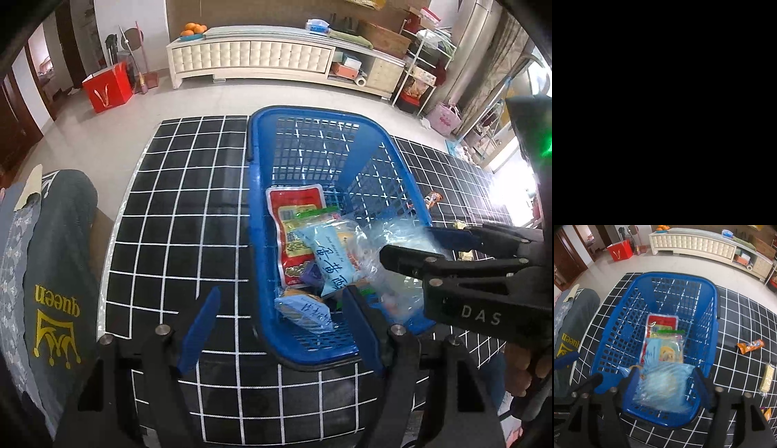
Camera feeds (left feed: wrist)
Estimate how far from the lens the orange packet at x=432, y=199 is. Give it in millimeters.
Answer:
Around 316 mm.
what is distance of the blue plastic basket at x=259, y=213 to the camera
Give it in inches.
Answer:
Around 5.9 in.
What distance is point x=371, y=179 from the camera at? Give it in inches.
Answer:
Around 10.0 in.
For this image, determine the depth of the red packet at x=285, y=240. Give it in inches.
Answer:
Around 10.3 in.
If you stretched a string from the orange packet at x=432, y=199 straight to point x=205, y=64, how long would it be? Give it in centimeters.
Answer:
Around 146.1 cm.
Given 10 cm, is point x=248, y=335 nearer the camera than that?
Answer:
Nope.
